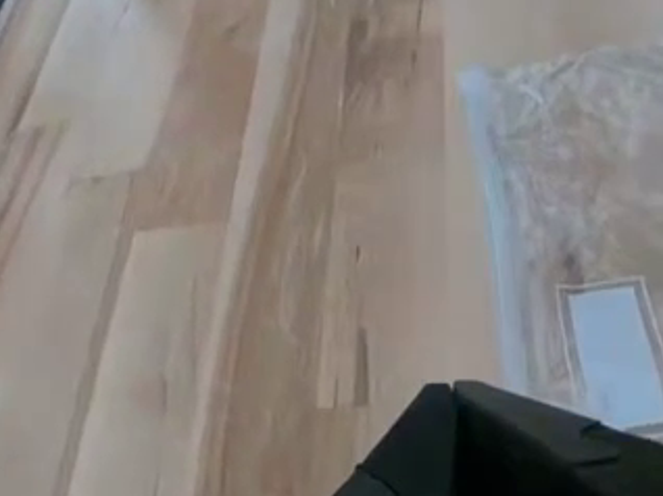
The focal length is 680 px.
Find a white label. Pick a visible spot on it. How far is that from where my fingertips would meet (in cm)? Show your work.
Where the fingertips would meet: pixel (452, 406), depth ≈ 10.9 cm
White label: pixel (618, 357), depth ≈ 20.1 cm
Forward = object depth − fingertip depth = 20.1 − 10.9 = 9.2 cm
Right of the fingertips ≈ 5.8 cm
Down from the fingertips ≈ 0.1 cm
Total distance = √(forward² + right² + down²) = √(9.2² + 5.8² + 0.1²) = 10.9 cm
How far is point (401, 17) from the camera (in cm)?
30.2
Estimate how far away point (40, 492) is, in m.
0.232
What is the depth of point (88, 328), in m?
0.263
